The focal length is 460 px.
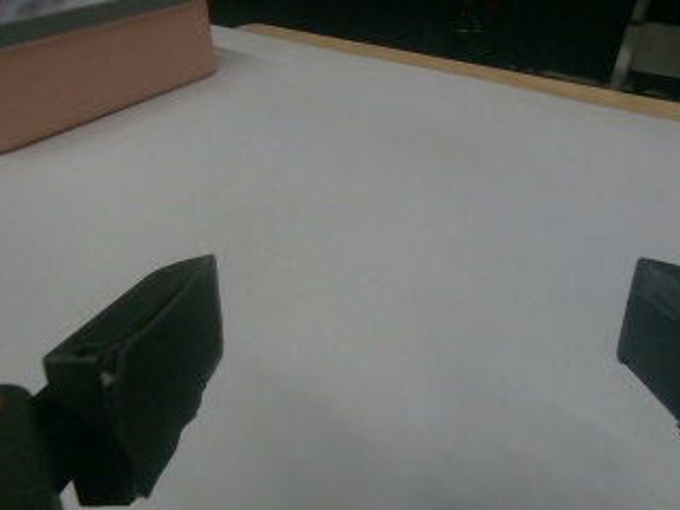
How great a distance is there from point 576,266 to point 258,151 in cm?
24.2

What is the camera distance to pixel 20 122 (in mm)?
379

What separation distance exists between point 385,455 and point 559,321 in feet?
0.347

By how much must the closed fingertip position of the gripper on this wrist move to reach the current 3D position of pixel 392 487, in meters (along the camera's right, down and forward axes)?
(0.002, 0.077, 0.052)

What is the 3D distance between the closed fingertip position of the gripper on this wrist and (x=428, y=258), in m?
0.146

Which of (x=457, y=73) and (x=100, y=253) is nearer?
(x=100, y=253)

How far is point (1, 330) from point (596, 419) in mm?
276

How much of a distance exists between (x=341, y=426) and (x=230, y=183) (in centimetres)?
20.2

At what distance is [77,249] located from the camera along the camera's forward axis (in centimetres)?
28.3

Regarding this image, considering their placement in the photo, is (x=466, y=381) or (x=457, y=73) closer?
(x=466, y=381)

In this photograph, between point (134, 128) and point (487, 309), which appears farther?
point (134, 128)

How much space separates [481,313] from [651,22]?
160.3cm

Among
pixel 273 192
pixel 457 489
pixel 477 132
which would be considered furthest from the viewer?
pixel 477 132

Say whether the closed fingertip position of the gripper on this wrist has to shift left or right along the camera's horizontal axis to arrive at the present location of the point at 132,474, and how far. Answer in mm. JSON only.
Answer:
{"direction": "left", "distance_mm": 45}

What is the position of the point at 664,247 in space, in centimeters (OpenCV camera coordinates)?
(18.2, -0.4, 24.5)

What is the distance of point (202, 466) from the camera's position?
0.176m

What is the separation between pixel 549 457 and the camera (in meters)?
0.165

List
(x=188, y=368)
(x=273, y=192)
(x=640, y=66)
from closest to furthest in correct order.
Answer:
1. (x=188, y=368)
2. (x=273, y=192)
3. (x=640, y=66)

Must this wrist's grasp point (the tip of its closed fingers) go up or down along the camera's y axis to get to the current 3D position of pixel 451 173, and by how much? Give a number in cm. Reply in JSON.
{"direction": "up", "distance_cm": 6.4}

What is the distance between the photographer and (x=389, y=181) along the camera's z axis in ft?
1.038

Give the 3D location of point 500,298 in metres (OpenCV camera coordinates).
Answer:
(0.081, 0.022, 0.227)

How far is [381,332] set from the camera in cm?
21.7

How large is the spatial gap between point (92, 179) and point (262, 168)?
123 mm

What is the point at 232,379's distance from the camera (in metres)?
0.204

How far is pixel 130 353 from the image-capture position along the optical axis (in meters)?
0.063

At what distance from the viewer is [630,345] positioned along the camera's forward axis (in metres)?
0.082

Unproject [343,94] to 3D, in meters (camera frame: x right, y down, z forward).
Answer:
(0.004, -0.153, 0.441)
